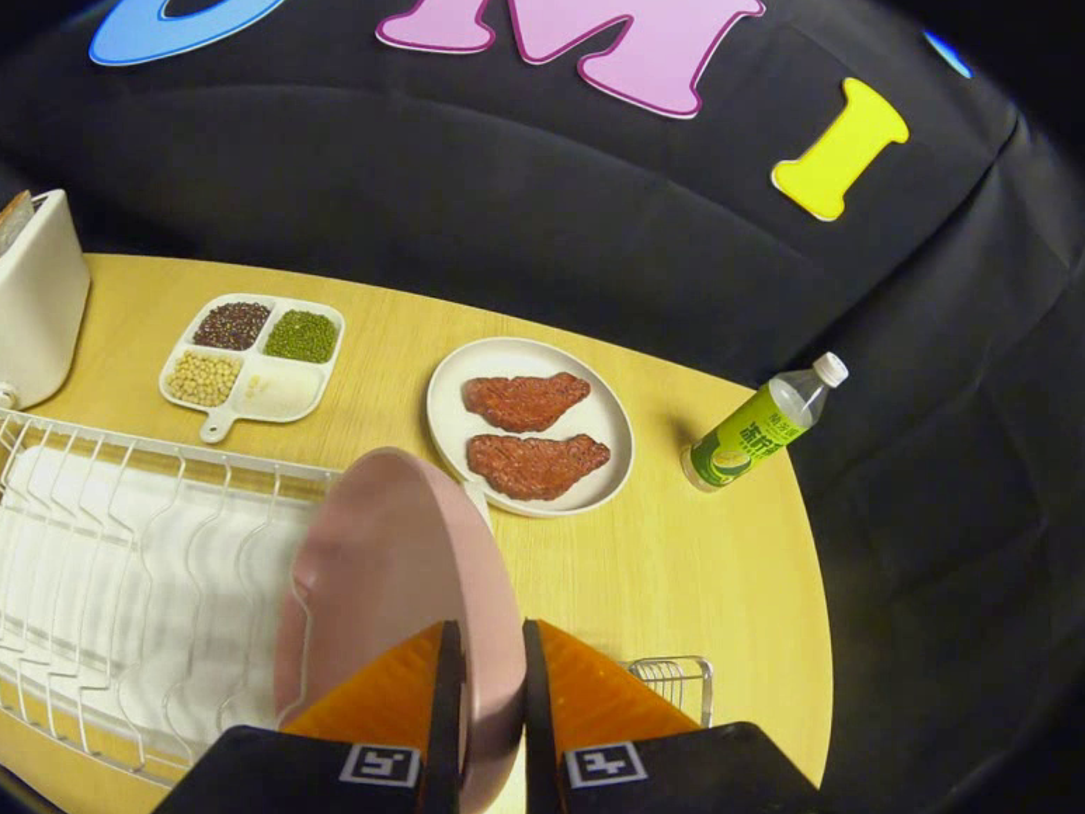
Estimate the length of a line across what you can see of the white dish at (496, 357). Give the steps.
Actual size ≈ 20.6 cm
Opposite edges: (427, 394), (632, 462)
Size in pixels = sqrt((632 - 427)^2 + (462 - 394)^2) = 216 px
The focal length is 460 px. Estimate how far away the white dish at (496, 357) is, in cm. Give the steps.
Depth = focal length * actual size / size in pixels = 460 * 20.6 / 216 = 43.9 cm
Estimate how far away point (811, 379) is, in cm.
32.9
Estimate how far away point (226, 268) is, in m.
0.453
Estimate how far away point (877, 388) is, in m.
0.643
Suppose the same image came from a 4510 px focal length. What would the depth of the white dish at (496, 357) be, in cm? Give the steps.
Depth = focal length * actual size / size in pixels = 4510 * 20.6 / 216 = 430.1 cm
